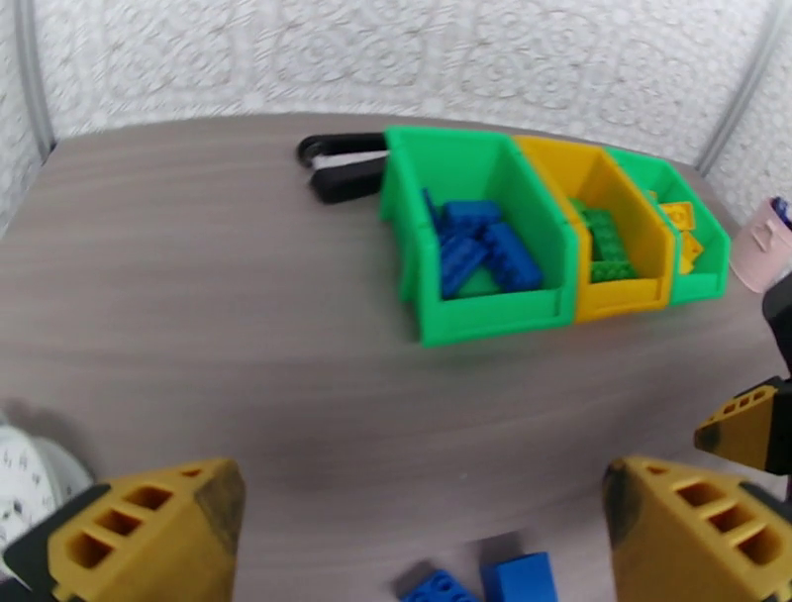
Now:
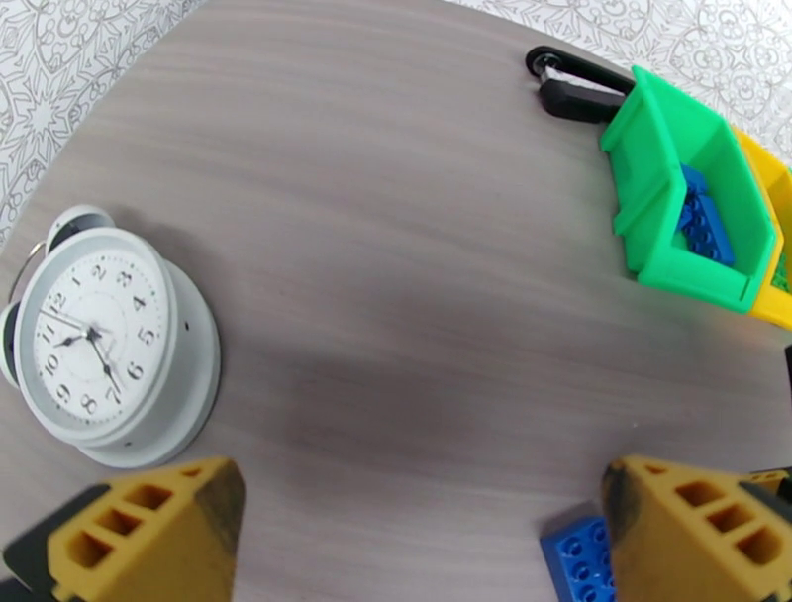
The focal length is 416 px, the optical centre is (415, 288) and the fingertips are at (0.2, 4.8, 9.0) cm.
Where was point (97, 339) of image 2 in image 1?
[19, 510]
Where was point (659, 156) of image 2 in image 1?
[413, 217]
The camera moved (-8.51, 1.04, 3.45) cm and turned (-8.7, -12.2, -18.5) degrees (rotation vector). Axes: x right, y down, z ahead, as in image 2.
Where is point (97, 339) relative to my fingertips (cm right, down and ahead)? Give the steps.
In image 1: (19, 510)
Lens distortion: too large to triangulate
Depth by eye: about 13.9 cm
Right of the camera: about -14.2 cm
Down from the camera: about 2.3 cm
From the fingertips = (right, down, depth) - fingertips = (-14.2, 2.3, 13.9) - (0.2, 4.8, 9.0) = (-14.4, -2.5, 4.9) cm
Would the fingertips close on that exact spot? no
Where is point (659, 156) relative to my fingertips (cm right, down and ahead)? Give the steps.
In image 1: (413, 217)
Lens distortion: too large to triangulate
Depth by eye: about 23.2 cm
Right of the camera: about 16.6 cm
Down from the camera: about -8.9 cm
From the fingertips = (right, down, depth) - fingertips = (16.6, -8.9, 23.2) - (0.2, 4.8, 9.0) = (16.4, -13.7, 14.2) cm
Would the fingertips close on that exact spot? no
